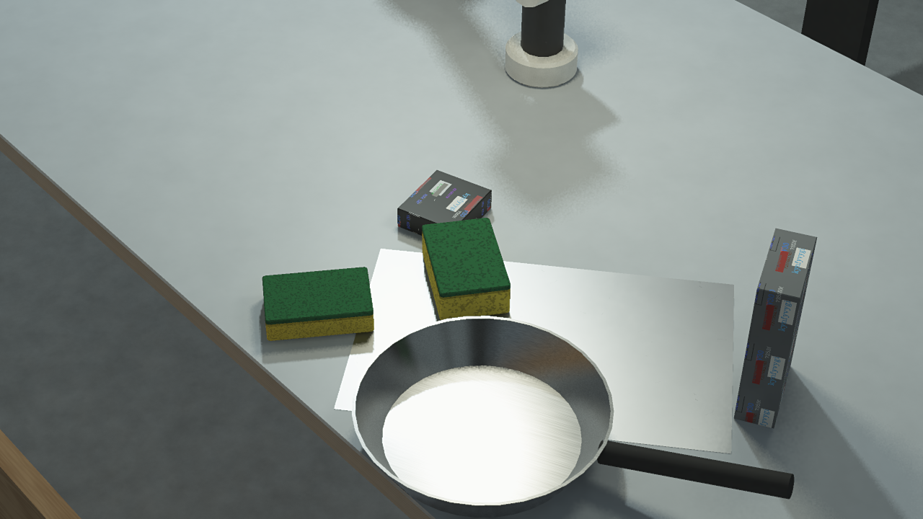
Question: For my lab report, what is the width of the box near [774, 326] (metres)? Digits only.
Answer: 0.04

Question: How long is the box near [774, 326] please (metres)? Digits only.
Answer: 0.19

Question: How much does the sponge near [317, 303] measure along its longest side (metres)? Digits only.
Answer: 0.11

